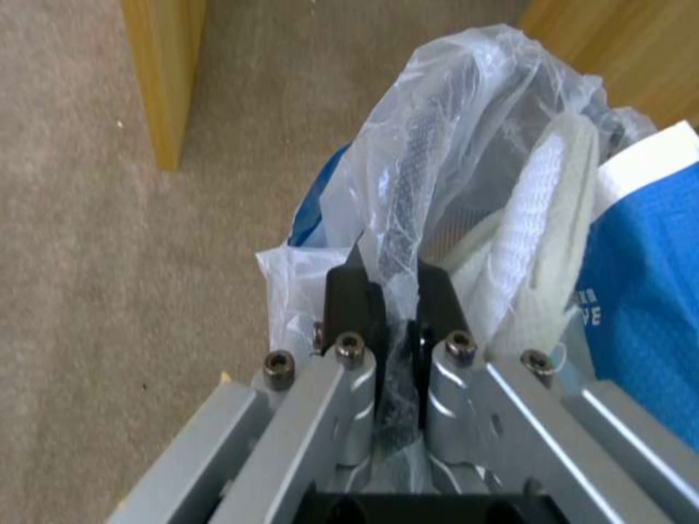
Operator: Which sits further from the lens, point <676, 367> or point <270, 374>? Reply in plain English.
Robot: My answer is point <676, 367>.
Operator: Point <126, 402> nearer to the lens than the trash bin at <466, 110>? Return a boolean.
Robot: False
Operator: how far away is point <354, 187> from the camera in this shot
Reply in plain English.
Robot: The camera is 0.152 m from point <354, 187>.
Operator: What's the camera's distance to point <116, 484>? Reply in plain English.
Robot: Roughly 0.349 m.
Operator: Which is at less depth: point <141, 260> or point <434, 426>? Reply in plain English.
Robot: Pretty sure it's point <434, 426>.
